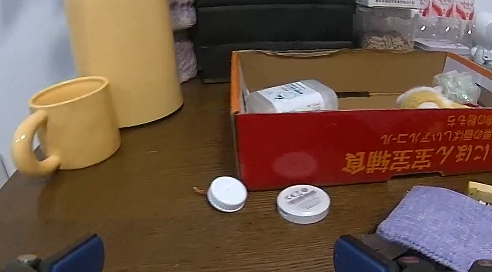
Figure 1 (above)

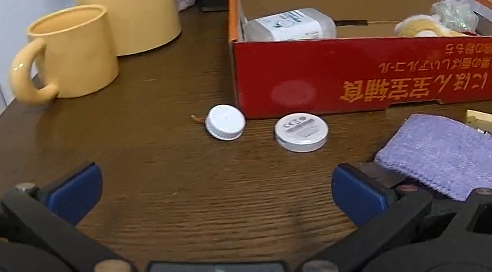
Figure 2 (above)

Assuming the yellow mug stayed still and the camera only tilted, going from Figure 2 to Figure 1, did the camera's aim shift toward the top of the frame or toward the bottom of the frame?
toward the top of the frame
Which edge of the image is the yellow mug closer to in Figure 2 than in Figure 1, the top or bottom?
top
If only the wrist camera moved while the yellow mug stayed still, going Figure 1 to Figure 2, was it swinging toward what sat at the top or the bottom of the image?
the bottom
